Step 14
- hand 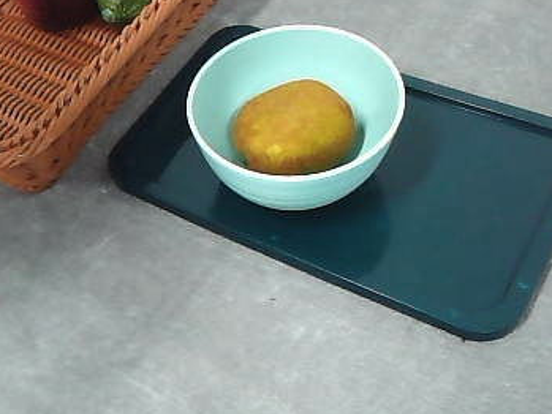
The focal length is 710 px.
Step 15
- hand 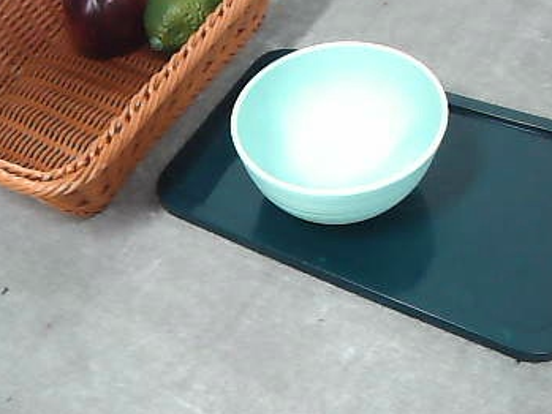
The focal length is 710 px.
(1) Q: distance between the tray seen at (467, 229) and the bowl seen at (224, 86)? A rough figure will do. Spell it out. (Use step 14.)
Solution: seven inches
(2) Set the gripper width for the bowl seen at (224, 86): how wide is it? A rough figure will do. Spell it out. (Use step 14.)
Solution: five inches
